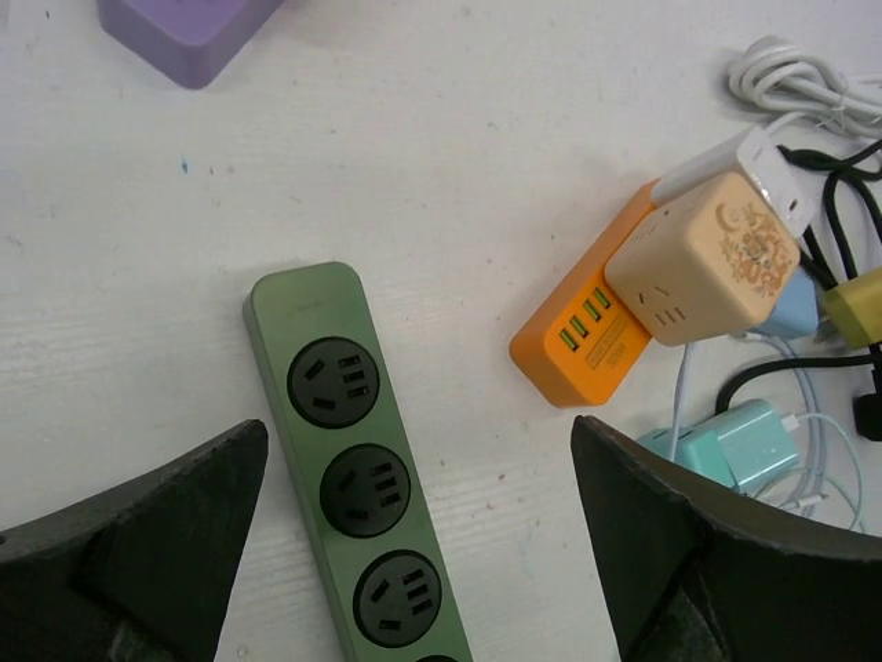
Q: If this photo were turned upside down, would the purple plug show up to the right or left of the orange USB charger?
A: right
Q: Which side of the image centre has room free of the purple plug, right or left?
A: right
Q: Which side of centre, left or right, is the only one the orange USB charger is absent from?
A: left
